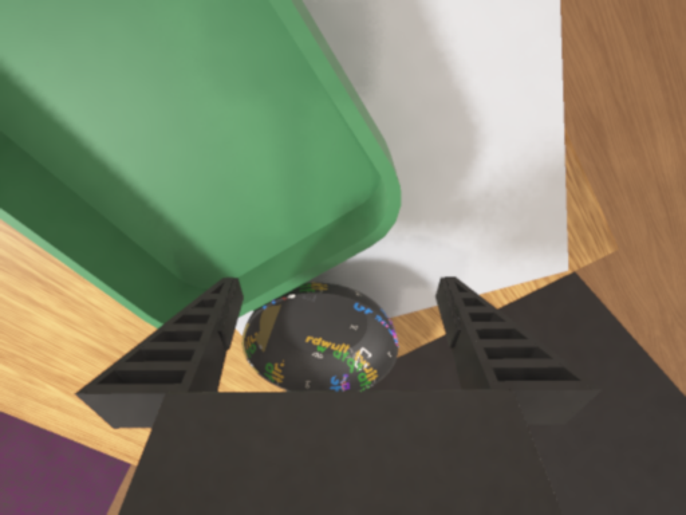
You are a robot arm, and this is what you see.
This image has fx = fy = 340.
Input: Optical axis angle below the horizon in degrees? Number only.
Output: 55
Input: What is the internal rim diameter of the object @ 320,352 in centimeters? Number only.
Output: 10
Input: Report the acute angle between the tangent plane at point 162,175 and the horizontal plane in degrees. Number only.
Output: 0
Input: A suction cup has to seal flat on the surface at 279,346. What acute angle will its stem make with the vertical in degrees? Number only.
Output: 32
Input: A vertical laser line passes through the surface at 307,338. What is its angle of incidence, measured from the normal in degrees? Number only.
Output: 0
